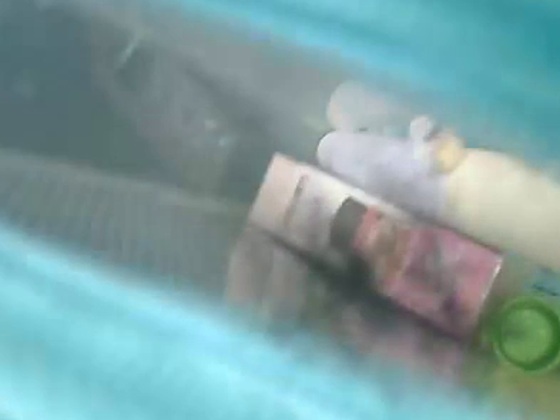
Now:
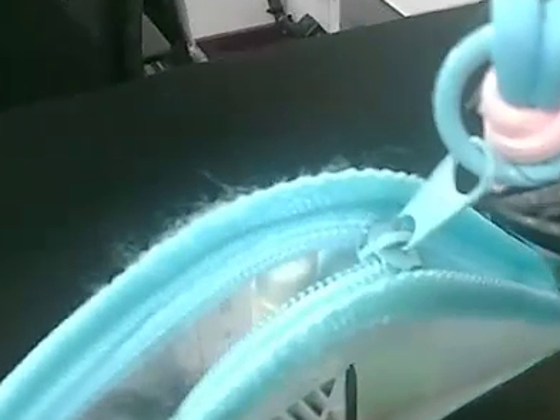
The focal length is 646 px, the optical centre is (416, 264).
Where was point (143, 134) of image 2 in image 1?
out of view
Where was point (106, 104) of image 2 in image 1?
out of view
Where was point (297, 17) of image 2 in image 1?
out of view
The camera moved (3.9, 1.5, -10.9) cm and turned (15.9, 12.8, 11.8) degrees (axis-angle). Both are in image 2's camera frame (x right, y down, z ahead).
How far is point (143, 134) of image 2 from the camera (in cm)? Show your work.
Same point in image 1: out of view, so can't triangulate
Estimated depth ≈ 50.2 cm
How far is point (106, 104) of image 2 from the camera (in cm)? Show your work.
Same point in image 1: out of view, so can't triangulate
Estimated depth ≈ 53.0 cm
